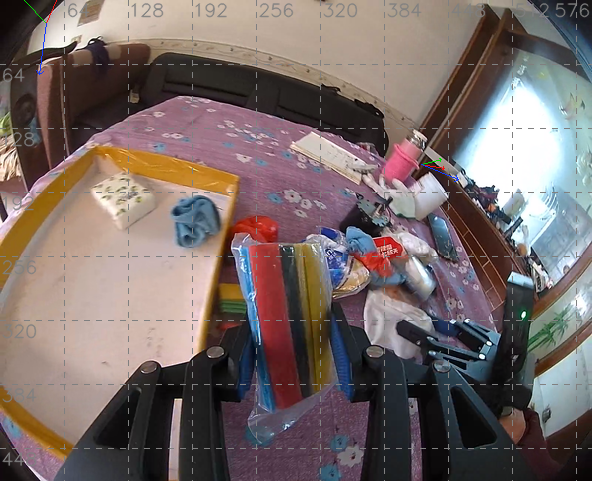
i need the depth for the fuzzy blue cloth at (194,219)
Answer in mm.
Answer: approx. 207 mm
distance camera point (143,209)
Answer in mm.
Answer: approx. 210 mm
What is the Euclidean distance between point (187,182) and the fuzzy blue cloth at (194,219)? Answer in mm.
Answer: approx. 96 mm
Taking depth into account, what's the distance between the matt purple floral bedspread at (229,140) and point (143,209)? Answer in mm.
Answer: approx. 287 mm
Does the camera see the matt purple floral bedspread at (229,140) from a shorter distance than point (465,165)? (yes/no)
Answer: yes
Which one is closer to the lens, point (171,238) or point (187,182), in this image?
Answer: point (171,238)
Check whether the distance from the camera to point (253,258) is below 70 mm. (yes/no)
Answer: no
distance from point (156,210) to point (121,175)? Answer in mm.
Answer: approx. 72 mm
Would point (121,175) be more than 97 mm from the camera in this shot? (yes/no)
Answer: yes
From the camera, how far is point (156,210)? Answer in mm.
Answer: approx. 232 mm
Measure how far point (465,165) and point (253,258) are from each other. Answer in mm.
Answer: approx. 1783 mm
